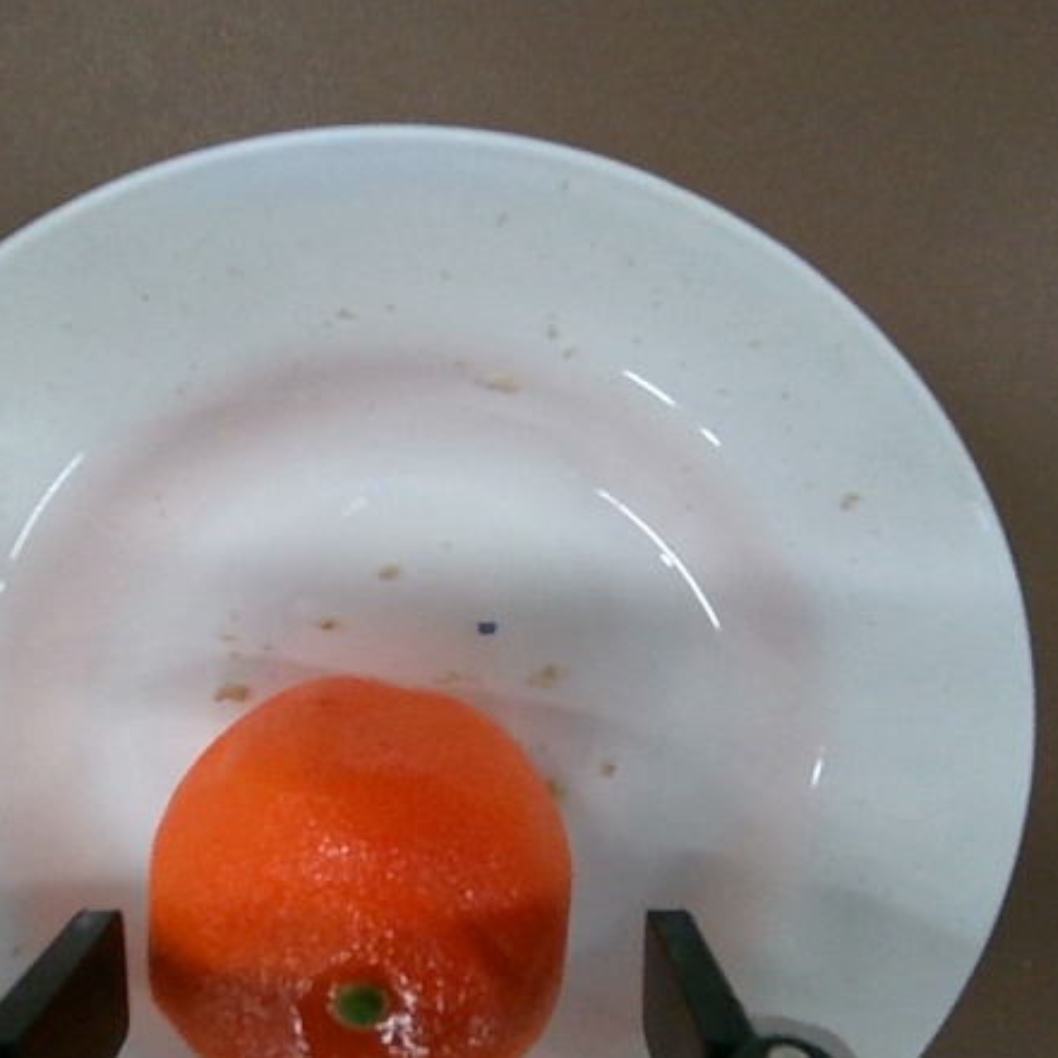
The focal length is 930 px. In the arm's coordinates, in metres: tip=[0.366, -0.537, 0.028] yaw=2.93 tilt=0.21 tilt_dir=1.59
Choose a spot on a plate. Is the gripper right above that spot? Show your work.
Plate: at (461, 411)
Spot straight below the gripper: (386, 935)
Error right in the image ≈ 0.017 m
Error up in the image ≈ 0.088 m
Image right, in the arm's axes = (cos(yaw), sin(yaw)) = (cos(2.93), sin(2.93)) = (-0.978, 0.210)
Image up, in the arm's axes = (-sin(yaw), cos(yaw)) = (-0.210, -0.978)
Move = error right · image right + error up · image up = 0.017 · (-0.978, 0.210) + 0.088 · (-0.210, -0.978) = (-0.035, -0.082) m
New position = tip + move = (0.366, -0.537) + (-0.035, -0.082) = (0.331, -0.619) m
Length of the move = √((-0.035)² + (-0.082)²) = 0.089 m
Lined up (within 0.02 m)? 0.089 ≥ 0.02, so no
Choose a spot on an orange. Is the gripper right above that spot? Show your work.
Orange: at (358, 884)
Spot straight below the gripper: (386, 935)
Error right in the image ≈ -0.002 m
Error up in the image ≈ 0.028 m
Image right, in the arm's axes = (cos(yaw), sin(yaw)) = (cos(2.93), sin(2.93)) = (-0.978, 0.210)
Image up, in the arm's axes = (-sin(yaw), cos(yaw)) = (-0.210, -0.978)
Move = error right · image right + error up · image up = -0.002 · (-0.978, 0.210) + 0.028 · (-0.210, -0.978) = (-0.004, -0.028) m
New position = tip + move = (0.366, -0.537) + (-0.004, -0.028) = (0.362, -0.565) m
Length of the move = √((-0.004)² + (-0.028)²) = 0.028 m
Lined up (within 0.02 m)? 0.028 ≥ 0.02, so no
